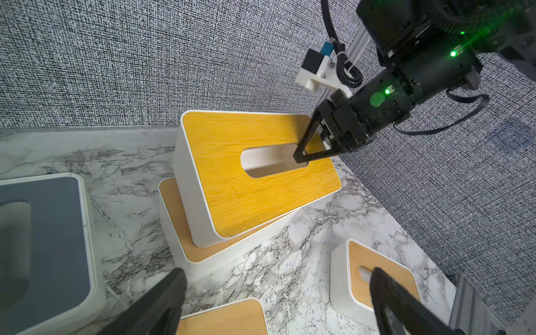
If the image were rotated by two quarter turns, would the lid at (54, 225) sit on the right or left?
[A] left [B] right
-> [B]
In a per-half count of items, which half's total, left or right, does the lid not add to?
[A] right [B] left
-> [A]
